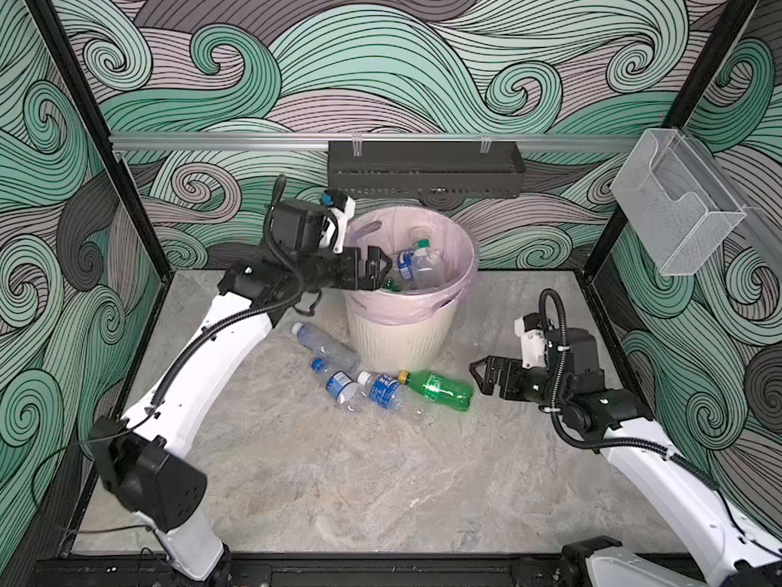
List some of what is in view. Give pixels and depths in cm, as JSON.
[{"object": "clear bottle white cap", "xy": [322, 345], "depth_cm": 102.5}]
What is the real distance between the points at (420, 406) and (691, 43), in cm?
85.0
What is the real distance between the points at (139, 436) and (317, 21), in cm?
76.0
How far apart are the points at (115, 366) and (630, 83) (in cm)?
125.5
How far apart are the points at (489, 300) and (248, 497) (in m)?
0.743
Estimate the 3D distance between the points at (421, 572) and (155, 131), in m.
1.022
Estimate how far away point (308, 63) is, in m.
0.864
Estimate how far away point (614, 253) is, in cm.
116.7
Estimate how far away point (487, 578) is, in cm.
77.2
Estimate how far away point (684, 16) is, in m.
0.799
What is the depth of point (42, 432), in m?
0.802
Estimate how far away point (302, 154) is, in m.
1.007
